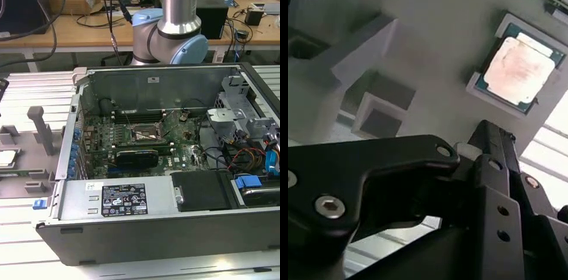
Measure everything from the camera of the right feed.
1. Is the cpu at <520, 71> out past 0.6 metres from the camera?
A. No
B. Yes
A. No
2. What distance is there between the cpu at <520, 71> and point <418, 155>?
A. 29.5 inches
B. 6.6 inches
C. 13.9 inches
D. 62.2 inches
B. 6.6 inches
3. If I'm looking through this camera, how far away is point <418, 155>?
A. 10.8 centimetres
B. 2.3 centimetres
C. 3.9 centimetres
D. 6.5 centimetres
A. 10.8 centimetres
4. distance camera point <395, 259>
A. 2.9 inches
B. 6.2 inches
A. 2.9 inches
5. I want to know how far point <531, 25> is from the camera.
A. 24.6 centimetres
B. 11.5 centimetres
A. 24.6 centimetres
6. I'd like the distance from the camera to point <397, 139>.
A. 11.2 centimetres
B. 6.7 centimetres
A. 11.2 centimetres
